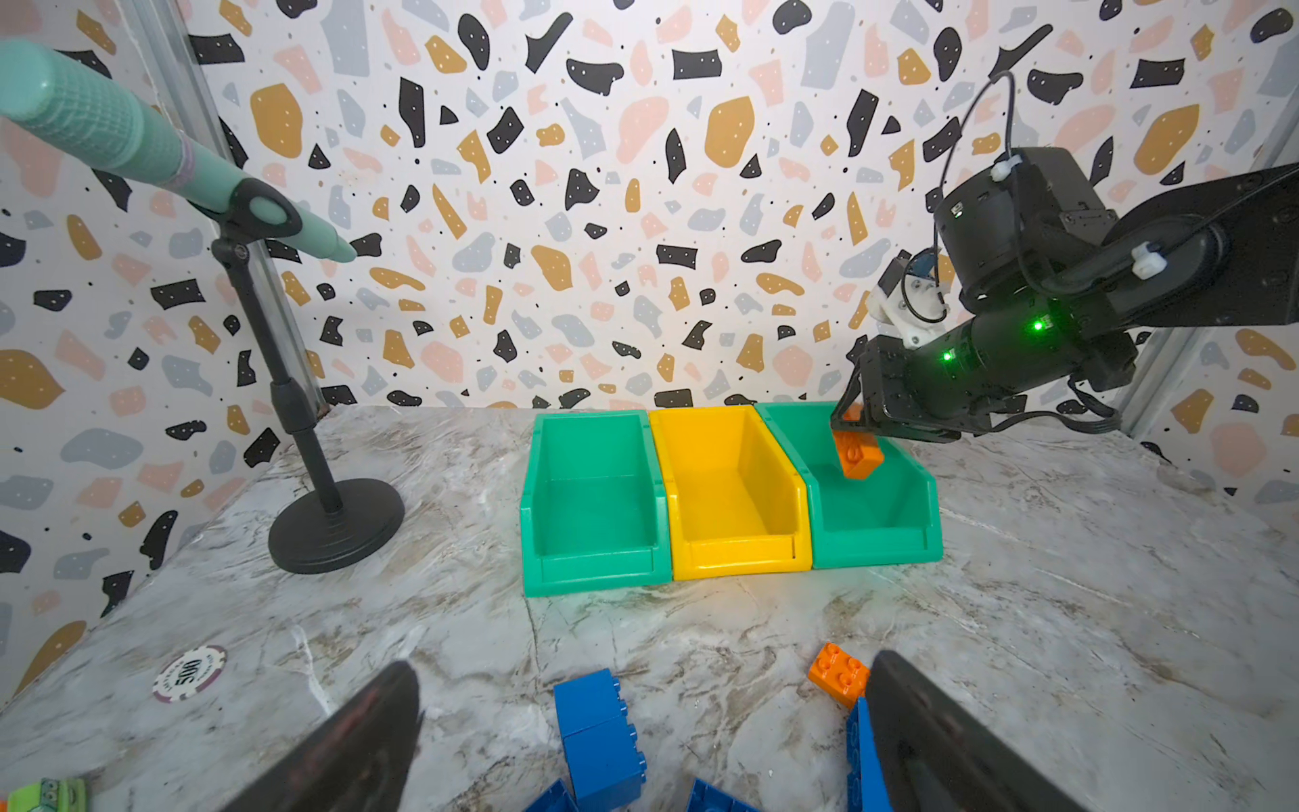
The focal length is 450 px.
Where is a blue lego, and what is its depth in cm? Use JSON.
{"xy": [597, 730], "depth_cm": 27.5}
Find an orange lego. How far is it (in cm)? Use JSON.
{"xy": [859, 454], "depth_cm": 43.0}
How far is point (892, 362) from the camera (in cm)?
35.3
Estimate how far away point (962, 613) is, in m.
0.39
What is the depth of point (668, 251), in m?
0.58
